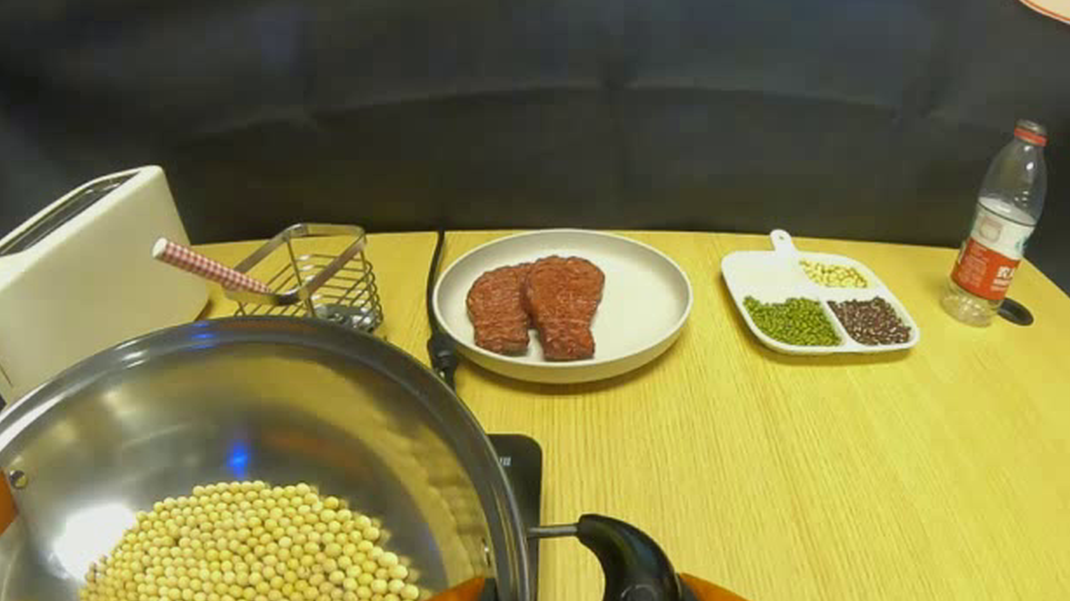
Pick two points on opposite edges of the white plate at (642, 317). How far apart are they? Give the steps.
Actual size: about 21.2 cm
Edges: (433, 305), (689, 305)
Size in pixels = 689 - 433 = 256 px
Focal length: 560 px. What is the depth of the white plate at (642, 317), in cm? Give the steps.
Distance = focal length * actual size / size in pixels = 560 * 21.2 / 256 = 46.4 cm
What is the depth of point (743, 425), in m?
0.364
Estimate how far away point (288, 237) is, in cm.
39.1
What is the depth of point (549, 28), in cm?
46.3
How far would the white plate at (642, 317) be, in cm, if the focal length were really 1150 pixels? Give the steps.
Distance = focal length * actual size / size in pixels = 1150 * 21.2 / 256 = 95.2 cm
